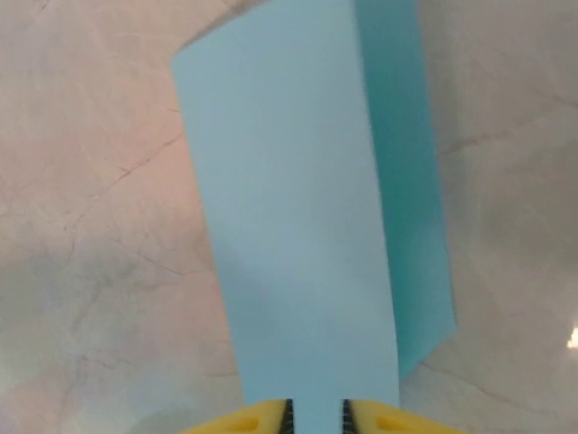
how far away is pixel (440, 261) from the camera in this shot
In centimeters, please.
13.2 cm from the camera.
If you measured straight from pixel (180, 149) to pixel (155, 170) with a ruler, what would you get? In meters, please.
Around 0.020 m.
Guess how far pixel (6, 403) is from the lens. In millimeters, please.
I'd say 428 mm.
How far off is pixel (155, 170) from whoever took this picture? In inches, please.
Around 7.8 in.
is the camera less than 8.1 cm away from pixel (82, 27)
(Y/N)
N
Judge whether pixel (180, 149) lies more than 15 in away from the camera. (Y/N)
N
